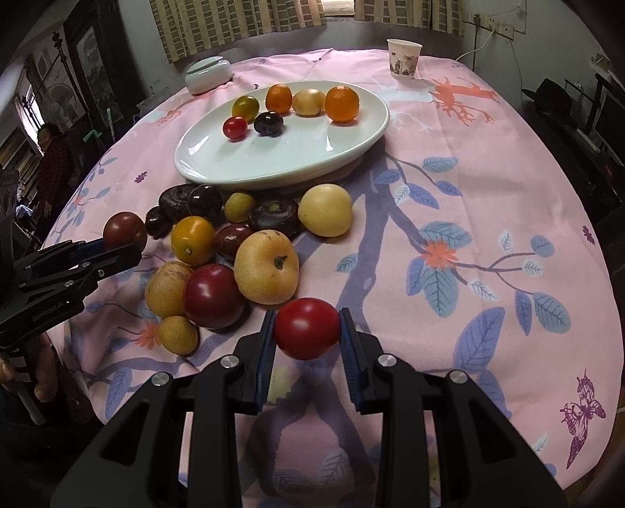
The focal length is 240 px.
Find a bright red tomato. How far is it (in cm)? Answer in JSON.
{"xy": [307, 327], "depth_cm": 10.4}
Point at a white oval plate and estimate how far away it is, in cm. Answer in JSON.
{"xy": [311, 147], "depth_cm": 23.7}
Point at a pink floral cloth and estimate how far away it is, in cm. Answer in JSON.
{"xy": [469, 258], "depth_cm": 14.4}
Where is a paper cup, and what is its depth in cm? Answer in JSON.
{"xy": [404, 62], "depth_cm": 32.8}
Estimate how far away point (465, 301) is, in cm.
12.8
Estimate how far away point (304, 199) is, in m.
0.166
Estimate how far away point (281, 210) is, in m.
0.174
